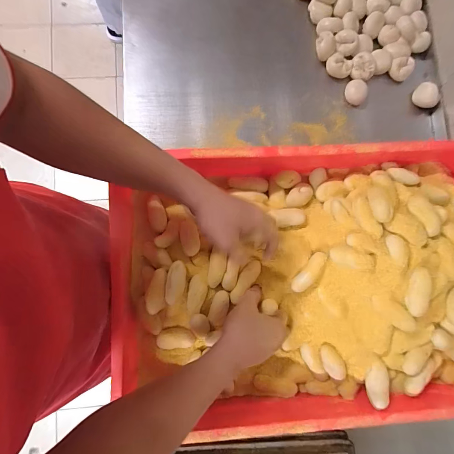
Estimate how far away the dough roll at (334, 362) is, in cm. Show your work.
Endpoints: (321, 346), (344, 379)
Actual size: about 6.5 cm
Size in pixels = sqrt((344 - 321)^2 + (379 - 346)^2) = 40 px
Focal length: about 300 px
Distance from the camera = focal length * actual size / size in pixels = 300 * 6.5 / 40 = 48.8 cm
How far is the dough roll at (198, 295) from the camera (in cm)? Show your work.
Endpoints: (198, 274), (191, 316)
Actual size: about 6.9 cm
Size in pixels = sqrt((198 - 191)^2 + (316 - 274)^2) = 43 px
Distance from the camera = focal length * actual size / size in pixels = 300 * 6.9 / 43 = 48.1 cm
